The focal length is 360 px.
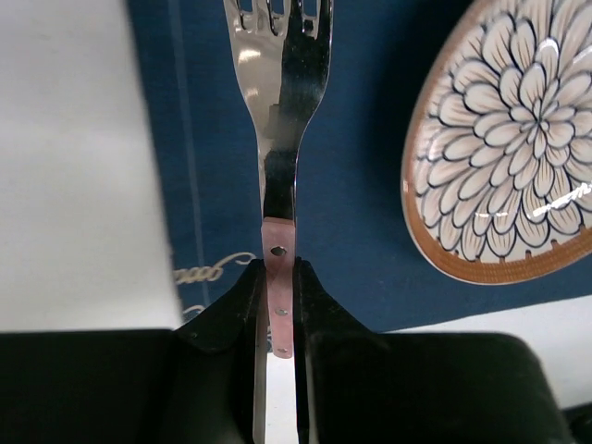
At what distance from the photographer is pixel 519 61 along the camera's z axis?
0.616 feet

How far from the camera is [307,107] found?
0.10m

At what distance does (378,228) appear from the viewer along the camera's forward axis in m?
0.24

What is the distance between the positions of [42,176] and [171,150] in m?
0.06

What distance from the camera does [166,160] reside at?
0.18m

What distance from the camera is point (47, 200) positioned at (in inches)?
6.98

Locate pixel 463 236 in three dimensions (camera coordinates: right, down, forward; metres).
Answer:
(0.108, 0.006, 0.236)

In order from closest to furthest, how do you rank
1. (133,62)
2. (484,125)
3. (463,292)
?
(133,62)
(484,125)
(463,292)

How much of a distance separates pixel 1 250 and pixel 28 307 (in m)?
0.04

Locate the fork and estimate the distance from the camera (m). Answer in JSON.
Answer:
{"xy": [283, 111], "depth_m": 0.098}

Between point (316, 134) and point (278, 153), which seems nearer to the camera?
point (278, 153)

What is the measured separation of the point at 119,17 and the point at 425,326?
300 mm

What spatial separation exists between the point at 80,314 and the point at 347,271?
0.17m

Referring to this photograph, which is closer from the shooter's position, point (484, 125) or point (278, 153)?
point (278, 153)

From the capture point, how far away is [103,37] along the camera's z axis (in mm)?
146

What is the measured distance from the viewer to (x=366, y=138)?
0.20 metres

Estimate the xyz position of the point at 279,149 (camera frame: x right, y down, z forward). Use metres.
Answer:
(-0.005, -0.023, 0.106)

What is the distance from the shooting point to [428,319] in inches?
12.09
